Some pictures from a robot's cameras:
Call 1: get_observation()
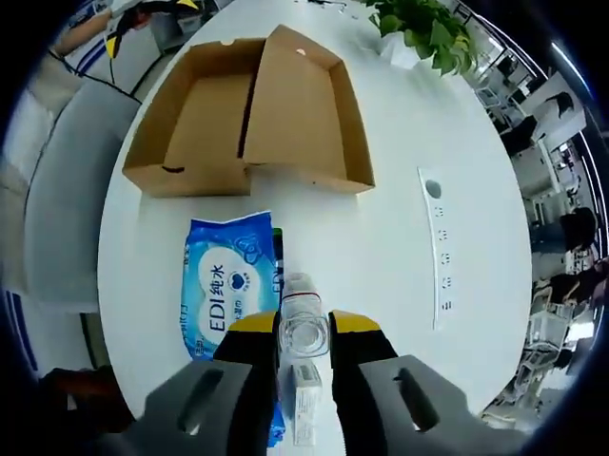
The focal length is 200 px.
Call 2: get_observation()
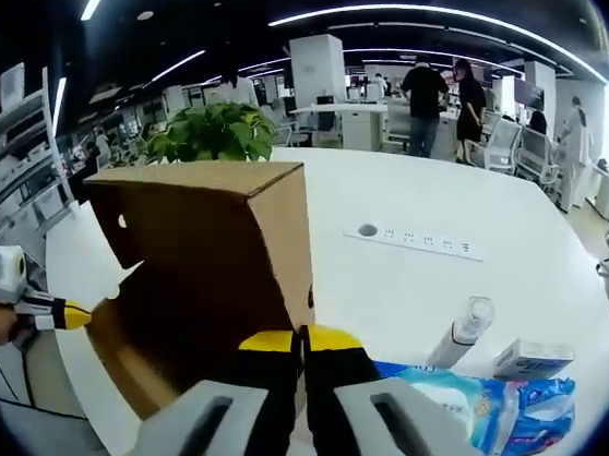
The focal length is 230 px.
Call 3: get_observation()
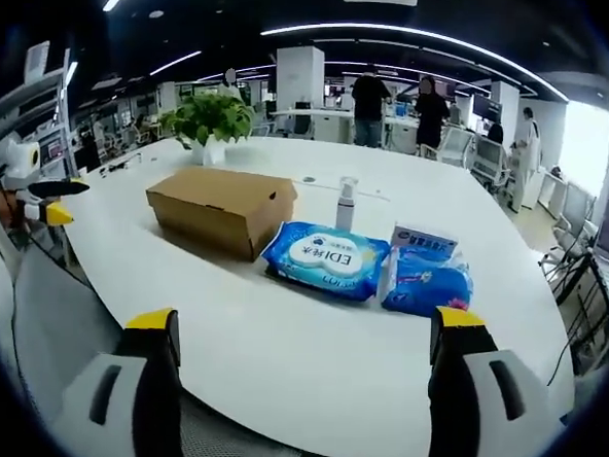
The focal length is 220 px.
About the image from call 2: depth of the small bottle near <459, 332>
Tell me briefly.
Around 16.2 centimetres.

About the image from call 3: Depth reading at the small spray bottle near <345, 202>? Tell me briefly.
Looks like 34.8 centimetres.

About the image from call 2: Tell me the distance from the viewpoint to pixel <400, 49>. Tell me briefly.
Close to 415.6 centimetres.

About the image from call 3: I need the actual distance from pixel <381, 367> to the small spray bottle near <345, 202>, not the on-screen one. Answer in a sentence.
That's roughly 25.0 centimetres.

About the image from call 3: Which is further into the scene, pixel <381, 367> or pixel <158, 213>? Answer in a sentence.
Pixel <158, 213> is further away.

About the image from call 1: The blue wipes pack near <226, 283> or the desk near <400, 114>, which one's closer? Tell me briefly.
Going with the blue wipes pack.

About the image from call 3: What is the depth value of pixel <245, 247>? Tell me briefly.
Close to 34.2 centimetres.

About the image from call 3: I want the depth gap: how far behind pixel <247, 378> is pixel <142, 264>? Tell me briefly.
Roughly 13.3 centimetres.

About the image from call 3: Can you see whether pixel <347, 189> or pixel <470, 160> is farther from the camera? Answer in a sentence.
My answer is pixel <470, 160>.

